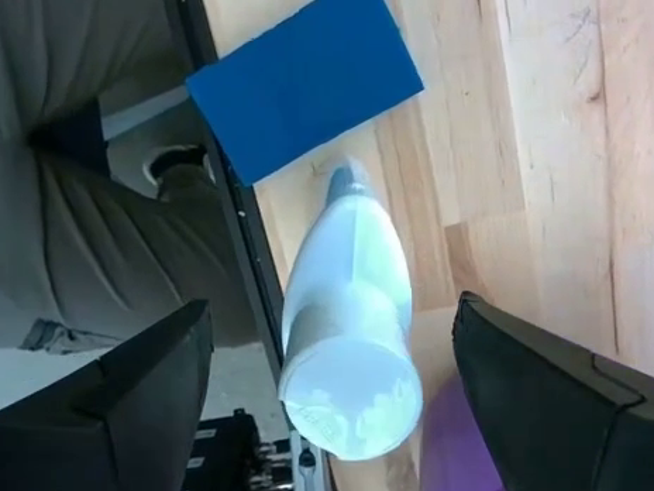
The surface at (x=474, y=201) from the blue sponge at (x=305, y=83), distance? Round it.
0.11 m

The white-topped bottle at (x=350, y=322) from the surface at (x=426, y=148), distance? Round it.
0.18 m

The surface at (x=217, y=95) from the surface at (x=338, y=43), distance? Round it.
0.07 m

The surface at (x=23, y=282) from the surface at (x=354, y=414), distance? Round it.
0.51 m

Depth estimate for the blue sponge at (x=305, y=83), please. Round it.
0.23 m

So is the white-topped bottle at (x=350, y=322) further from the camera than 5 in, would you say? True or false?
false

